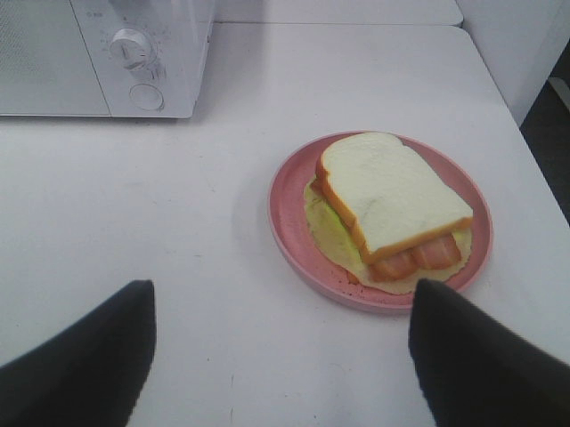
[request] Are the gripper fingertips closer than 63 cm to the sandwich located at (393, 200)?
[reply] yes
